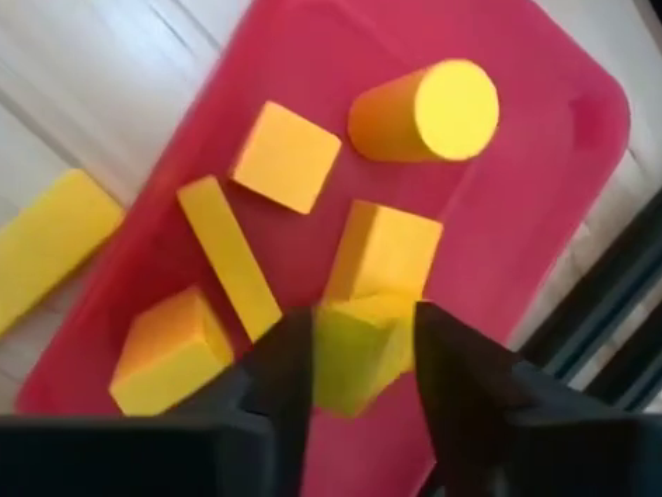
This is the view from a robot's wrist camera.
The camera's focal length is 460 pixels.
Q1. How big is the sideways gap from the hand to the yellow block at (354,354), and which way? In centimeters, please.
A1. left 0.2 cm

